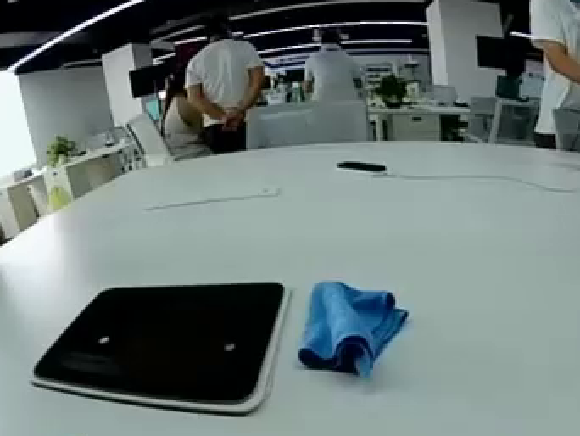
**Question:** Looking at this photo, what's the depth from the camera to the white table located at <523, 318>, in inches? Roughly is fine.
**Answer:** 10 in.

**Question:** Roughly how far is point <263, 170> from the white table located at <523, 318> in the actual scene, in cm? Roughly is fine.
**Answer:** 74 cm.

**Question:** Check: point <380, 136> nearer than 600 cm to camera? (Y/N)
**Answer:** Y.

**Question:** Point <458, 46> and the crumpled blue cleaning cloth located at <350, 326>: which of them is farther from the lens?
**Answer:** Point <458, 46>.

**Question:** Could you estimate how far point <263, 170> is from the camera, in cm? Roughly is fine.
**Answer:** 91 cm.

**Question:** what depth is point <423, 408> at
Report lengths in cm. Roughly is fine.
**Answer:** 19 cm.

